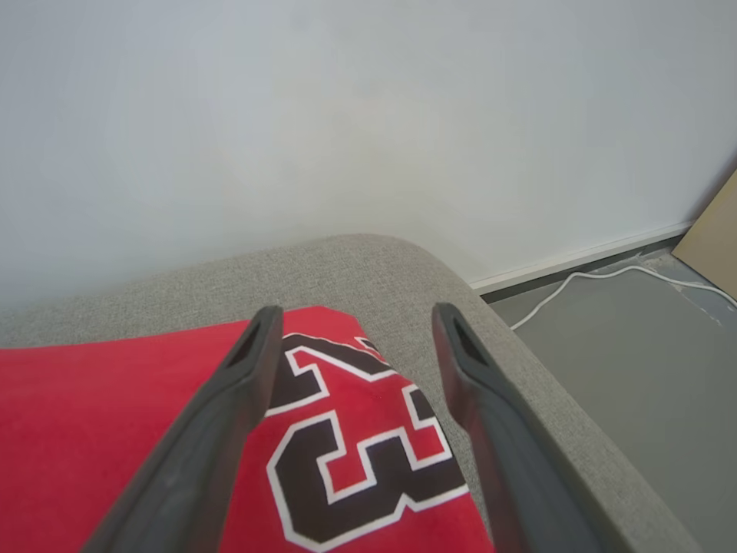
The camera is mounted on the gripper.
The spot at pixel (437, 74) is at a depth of 36.9 centimetres.
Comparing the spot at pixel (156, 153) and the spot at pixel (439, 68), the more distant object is the spot at pixel (439, 68).
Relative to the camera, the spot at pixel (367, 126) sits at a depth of 37.7 centimetres.
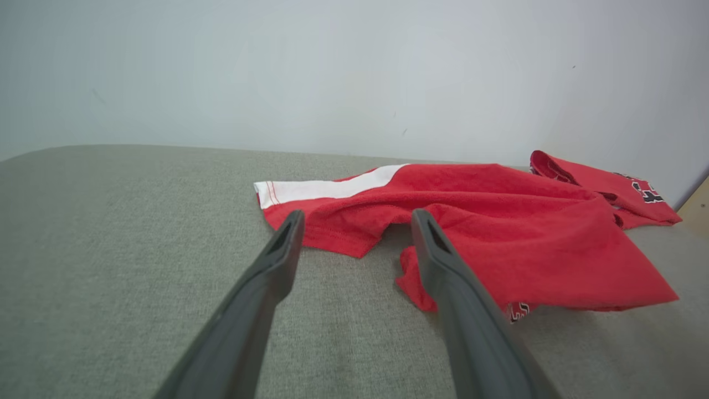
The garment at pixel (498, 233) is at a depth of 19.1 centimetres.
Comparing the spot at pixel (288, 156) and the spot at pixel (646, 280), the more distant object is the spot at pixel (288, 156).
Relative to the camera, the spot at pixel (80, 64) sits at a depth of 41.9 centimetres.
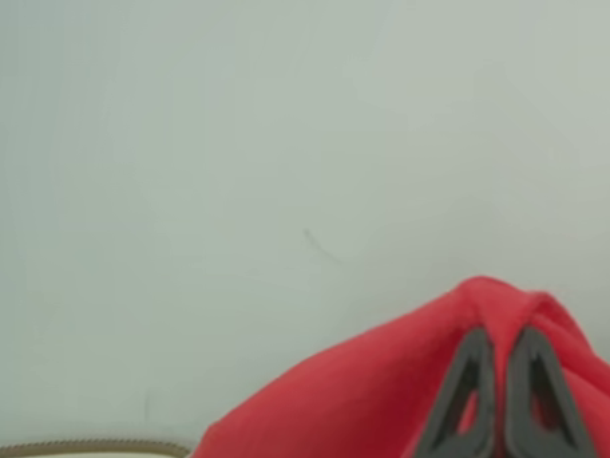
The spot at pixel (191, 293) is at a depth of 51.1 centimetres.
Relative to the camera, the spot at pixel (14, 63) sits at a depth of 45.4 centimetres.
